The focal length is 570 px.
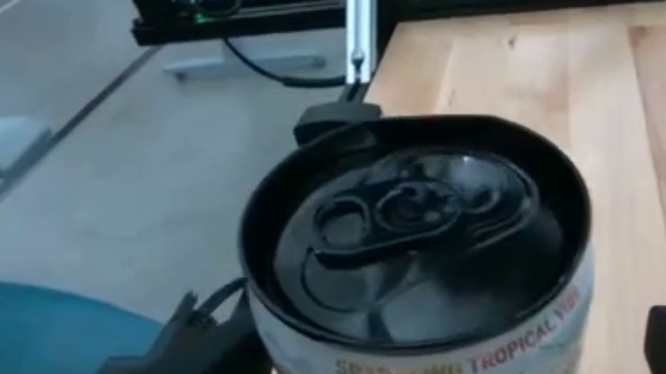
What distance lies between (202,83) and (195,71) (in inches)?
3.41

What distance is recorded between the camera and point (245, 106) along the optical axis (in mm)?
2235

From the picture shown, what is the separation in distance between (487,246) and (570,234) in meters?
0.013

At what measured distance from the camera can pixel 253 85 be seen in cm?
236.9

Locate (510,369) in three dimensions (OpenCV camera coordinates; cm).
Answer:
(2.5, 2.6, 7.7)

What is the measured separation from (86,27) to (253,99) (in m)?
1.502

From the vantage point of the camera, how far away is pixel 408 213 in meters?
0.090

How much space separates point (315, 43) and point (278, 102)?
478 millimetres

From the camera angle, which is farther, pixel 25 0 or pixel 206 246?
pixel 25 0

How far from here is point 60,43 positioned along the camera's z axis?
3.168 metres

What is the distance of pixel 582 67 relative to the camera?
1.315ft

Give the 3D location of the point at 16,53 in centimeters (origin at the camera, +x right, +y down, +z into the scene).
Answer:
(-159.1, -67.2, 318.9)

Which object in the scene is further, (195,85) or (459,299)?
(195,85)

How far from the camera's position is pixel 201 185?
189.0 centimetres

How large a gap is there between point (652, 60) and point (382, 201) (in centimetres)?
38.0

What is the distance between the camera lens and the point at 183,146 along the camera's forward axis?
2106mm

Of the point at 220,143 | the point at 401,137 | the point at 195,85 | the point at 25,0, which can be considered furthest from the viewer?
the point at 25,0

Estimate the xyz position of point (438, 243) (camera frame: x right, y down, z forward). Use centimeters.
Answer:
(1.6, 0.9, 8.5)

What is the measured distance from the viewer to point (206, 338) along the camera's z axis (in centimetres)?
9.1

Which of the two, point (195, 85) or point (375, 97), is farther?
point (195, 85)

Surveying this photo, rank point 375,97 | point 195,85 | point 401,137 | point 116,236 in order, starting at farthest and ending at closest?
point 195,85 → point 116,236 → point 375,97 → point 401,137

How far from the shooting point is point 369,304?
0.268 ft
